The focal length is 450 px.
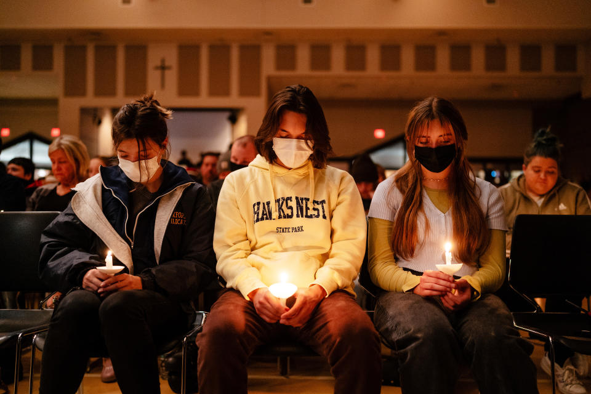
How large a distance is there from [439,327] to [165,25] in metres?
8.53

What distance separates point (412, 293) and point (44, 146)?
9788 mm

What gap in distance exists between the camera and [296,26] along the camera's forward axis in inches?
338

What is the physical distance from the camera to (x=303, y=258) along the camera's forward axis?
194cm

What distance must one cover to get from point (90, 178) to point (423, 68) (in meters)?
8.43

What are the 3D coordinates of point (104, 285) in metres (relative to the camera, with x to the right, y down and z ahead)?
(-0.77, 0.36, 1.81)

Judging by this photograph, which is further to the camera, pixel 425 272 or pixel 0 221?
pixel 0 221

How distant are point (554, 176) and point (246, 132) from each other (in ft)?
22.5

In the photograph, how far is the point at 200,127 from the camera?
474 inches

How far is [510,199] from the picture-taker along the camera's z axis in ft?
11.3

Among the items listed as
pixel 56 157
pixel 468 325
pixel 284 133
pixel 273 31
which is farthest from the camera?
pixel 273 31

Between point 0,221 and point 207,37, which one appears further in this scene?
point 207,37

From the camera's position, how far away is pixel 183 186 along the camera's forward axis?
2141mm

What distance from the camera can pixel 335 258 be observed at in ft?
6.41

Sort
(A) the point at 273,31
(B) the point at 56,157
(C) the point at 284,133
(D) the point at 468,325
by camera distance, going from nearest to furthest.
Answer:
(D) the point at 468,325 → (C) the point at 284,133 → (B) the point at 56,157 → (A) the point at 273,31

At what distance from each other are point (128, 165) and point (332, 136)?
399 inches

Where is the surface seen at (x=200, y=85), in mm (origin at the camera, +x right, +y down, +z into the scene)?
(-2006, -2356, 9500)

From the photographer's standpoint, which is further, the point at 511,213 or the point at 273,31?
the point at 273,31

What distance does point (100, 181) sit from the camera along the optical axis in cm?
212

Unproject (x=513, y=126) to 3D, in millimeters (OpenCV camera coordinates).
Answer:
(5744, -1861, 11891)

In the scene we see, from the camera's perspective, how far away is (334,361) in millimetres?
1648

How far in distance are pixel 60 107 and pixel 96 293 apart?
353 inches

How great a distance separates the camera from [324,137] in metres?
2.12
